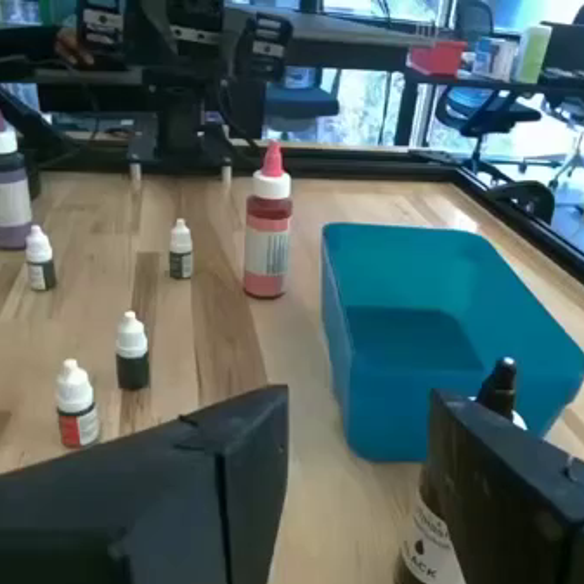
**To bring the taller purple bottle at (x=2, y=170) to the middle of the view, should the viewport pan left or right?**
Left.

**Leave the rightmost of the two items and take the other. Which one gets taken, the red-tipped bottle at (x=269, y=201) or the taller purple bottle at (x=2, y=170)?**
The taller purple bottle.

